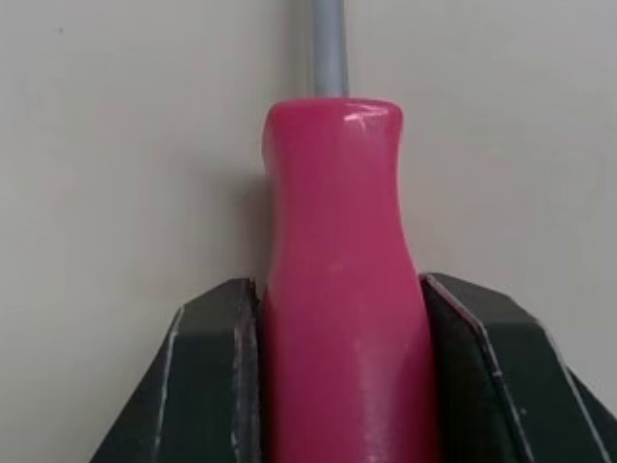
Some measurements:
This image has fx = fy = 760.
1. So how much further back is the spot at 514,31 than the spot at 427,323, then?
3.0 centimetres.
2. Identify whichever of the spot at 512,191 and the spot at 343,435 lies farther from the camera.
The spot at 512,191.
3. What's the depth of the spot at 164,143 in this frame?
10.4 centimetres.
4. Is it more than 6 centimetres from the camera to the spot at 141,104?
Yes.
